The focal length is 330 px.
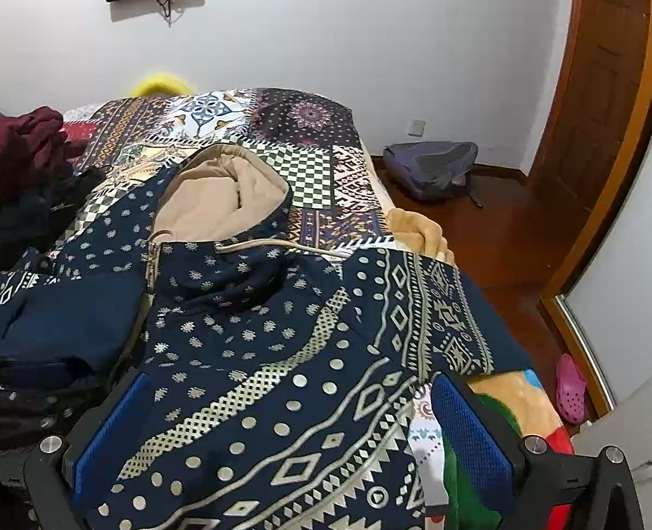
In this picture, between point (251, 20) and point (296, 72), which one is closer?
point (251, 20)

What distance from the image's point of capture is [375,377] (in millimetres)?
189

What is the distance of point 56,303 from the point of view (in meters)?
0.240

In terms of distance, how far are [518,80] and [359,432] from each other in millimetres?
2016

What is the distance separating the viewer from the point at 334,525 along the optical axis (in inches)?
4.71

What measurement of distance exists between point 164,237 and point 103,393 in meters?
0.177

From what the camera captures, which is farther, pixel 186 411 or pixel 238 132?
pixel 238 132

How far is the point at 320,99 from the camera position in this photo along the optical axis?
748 mm

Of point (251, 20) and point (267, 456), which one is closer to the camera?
point (267, 456)

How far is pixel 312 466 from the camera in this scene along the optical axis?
0.139 metres

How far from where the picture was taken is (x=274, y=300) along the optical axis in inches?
11.09

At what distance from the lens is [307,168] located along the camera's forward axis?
1.882ft

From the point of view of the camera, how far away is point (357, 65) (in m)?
1.294

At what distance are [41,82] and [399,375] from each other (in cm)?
176.1

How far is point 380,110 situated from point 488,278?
92.0 cm

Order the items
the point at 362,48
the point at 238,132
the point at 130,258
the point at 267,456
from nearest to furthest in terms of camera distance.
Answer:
the point at 267,456 < the point at 130,258 < the point at 238,132 < the point at 362,48

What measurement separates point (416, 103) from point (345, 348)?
158.9 cm

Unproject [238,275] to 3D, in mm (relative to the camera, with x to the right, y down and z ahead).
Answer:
(-78, 10, 290)

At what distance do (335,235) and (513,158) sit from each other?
6.365 ft

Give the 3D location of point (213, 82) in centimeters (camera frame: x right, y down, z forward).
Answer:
(-46.0, -80.1, 121.0)

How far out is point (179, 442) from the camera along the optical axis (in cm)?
14.9

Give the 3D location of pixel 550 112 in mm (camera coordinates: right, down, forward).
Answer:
(1353, -908, 1471)

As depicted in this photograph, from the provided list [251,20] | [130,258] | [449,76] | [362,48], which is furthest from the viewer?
[449,76]
